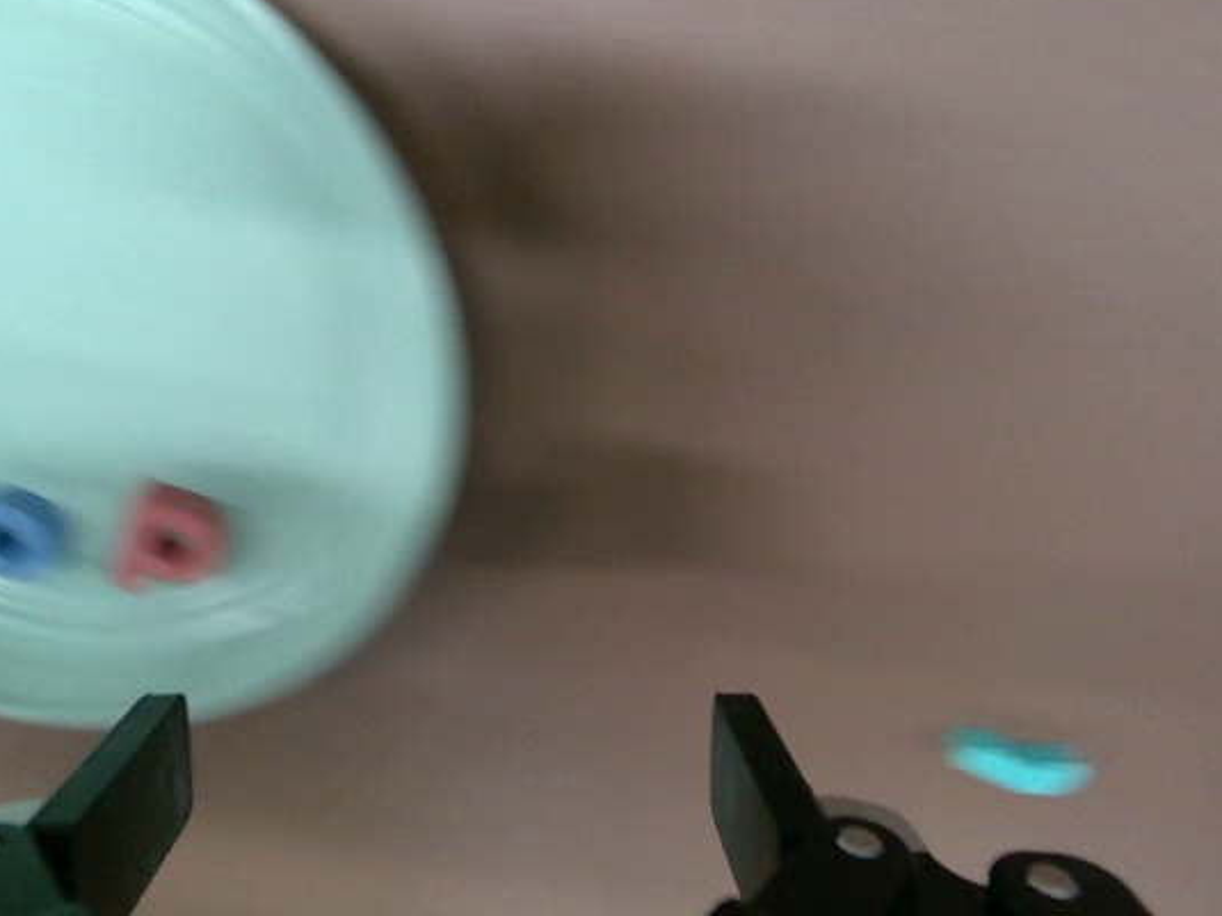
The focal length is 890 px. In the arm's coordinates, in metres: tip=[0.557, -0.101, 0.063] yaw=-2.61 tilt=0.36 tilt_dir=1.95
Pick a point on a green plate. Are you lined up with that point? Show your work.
Green plate: pixel (46, 209)
Where the gripper would land: (483, 505)
Gap right in the image ≈ -0.096 m
Gap up in the image ≈ 0.078 m
Image right, in the arm's axes = (cos(yaw), sin(yaw)) = (cos(-2.61), sin(-2.61)) = (-0.862, -0.507)
Image up, in the arm's axes = (-sin(yaw), cos(yaw)) = (0.507, -0.862)
Move = gap right × image right + gap up × image up = -0.096 × (-0.862, -0.507) + 0.078 × (0.507, -0.862) = (0.122, -0.019) m
Goal = tip + move = (0.557, -0.101) + (0.122, -0.019) = (0.679, -0.120) m
Length of the move = √(0.122² + (-0.019)²) = 0.123 m
Lined up (within 0.02 m)? 0.123 ≥ 0.02, so no
